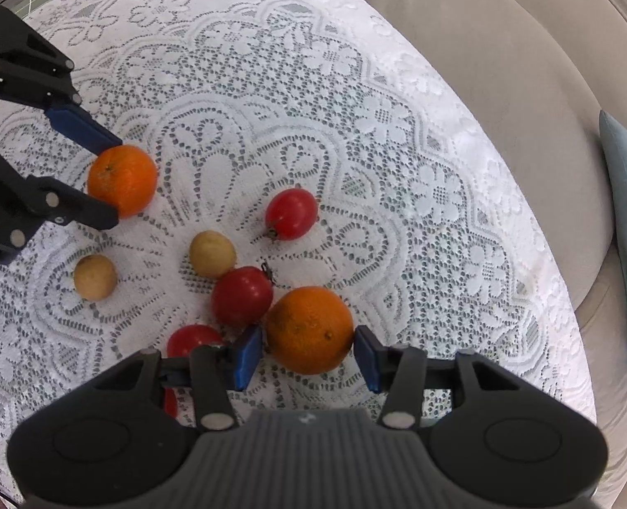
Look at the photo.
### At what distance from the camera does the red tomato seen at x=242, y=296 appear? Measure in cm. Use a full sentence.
The camera sees the red tomato seen at x=242, y=296 at a depth of 15.3 centimeters.

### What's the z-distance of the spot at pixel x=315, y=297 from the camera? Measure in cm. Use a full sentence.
The z-distance from the camera to the spot at pixel x=315, y=297 is 14.0 centimeters.

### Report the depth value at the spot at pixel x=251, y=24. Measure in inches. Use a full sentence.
Along the camera's viewing axis, the spot at pixel x=251, y=24 is 8.8 inches out.

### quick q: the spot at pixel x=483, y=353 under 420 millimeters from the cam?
Yes

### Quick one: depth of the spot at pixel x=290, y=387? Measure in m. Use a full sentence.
The z-distance from the camera to the spot at pixel x=290, y=387 is 0.172 meters.

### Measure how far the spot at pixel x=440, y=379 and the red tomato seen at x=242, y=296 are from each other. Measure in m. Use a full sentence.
Taking depth into account, the spot at pixel x=440, y=379 and the red tomato seen at x=242, y=296 are 0.104 meters apart.

